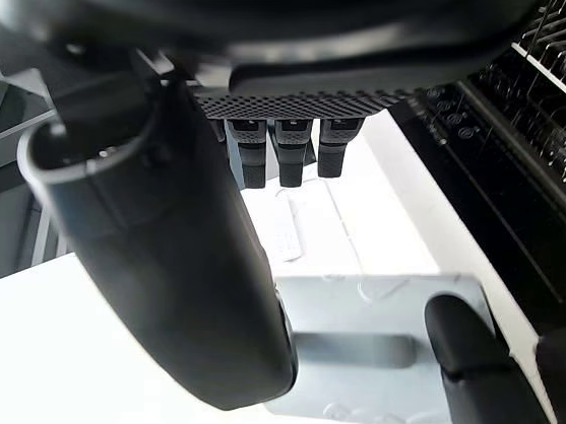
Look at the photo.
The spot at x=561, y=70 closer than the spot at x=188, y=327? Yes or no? No
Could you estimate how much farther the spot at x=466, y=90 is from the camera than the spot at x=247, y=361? About 31.3 cm
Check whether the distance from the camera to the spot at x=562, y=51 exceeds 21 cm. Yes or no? Yes
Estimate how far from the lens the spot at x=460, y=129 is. About 37.2 cm
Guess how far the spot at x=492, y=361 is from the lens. About 10.5 cm
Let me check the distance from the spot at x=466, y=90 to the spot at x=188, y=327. About 45.6 cm
